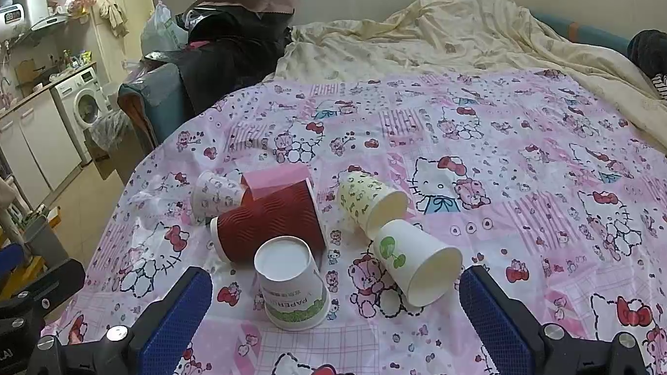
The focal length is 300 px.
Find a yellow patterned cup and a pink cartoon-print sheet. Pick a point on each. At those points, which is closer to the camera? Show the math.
Yellow patterned cup: at (369, 198), depth: about 34.5 cm
Pink cartoon-print sheet: at (519, 161), depth: about 43.1 cm
Comparison: 34.5 < 43.1
Answer: yellow patterned cup
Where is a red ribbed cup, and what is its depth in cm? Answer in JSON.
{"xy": [269, 227], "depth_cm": 32.3}
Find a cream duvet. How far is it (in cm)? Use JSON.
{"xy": [470, 34], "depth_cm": 117.1}
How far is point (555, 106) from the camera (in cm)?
58.0
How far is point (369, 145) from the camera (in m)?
0.55
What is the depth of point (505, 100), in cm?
63.6
